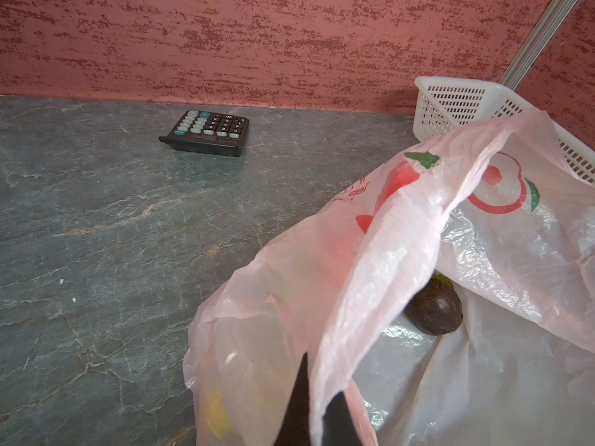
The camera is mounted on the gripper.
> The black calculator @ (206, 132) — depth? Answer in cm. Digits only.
44.8
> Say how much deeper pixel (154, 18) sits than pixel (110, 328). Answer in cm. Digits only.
17.7
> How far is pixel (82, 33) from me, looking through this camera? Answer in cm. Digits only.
45.7
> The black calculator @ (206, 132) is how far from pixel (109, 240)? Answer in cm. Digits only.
21.6
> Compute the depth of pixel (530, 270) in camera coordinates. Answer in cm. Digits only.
20.2
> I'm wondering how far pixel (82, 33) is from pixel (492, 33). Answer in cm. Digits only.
83.8
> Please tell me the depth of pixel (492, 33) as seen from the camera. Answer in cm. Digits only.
55.2
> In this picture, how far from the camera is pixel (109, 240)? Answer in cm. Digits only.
33.6
